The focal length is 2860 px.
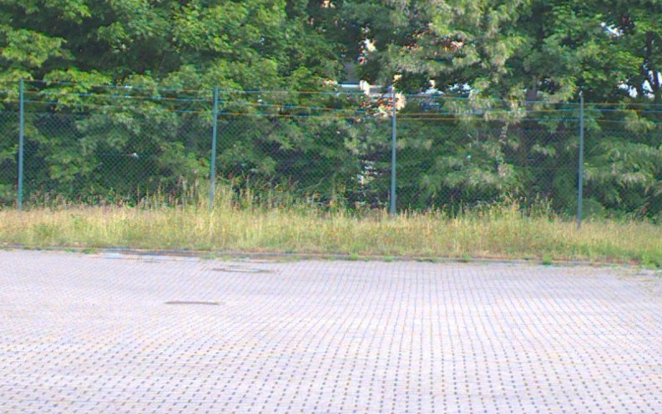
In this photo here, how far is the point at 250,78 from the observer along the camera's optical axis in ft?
189

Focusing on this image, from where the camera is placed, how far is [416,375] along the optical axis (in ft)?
66.2

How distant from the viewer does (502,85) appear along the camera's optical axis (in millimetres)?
56727

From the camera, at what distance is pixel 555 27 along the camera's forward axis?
58737 millimetres

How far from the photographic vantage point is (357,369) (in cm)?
2057

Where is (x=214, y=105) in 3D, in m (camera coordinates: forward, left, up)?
(57.67, 2.36, 2.03)

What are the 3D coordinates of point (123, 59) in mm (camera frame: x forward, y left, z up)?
(59768, 4316, 3053)

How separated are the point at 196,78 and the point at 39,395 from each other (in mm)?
39433

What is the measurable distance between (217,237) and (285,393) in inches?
897

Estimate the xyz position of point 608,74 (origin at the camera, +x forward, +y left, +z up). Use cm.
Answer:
(5764, -562, 265)

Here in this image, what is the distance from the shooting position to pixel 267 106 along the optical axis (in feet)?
189

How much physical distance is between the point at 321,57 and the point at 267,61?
1.51 m

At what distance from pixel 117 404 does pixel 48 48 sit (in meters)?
40.0

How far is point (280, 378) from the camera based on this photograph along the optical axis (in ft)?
65.0

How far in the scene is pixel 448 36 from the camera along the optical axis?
59.0 metres

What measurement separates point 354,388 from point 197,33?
40756mm

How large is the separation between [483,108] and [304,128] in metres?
3.89

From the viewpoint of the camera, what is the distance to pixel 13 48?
5954 cm
